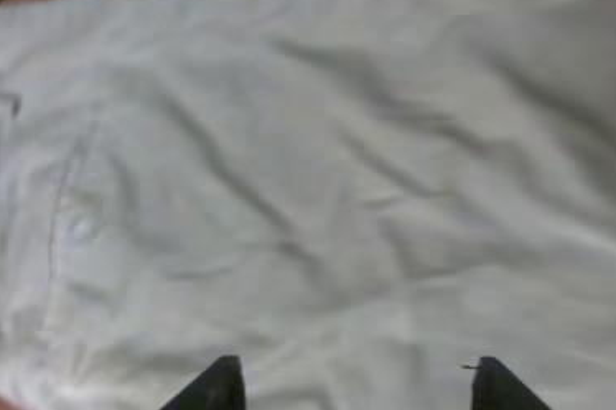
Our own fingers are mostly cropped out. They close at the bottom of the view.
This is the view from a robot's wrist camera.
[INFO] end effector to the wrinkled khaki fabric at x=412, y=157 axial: 5.5 inches
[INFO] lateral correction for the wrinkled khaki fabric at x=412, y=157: right
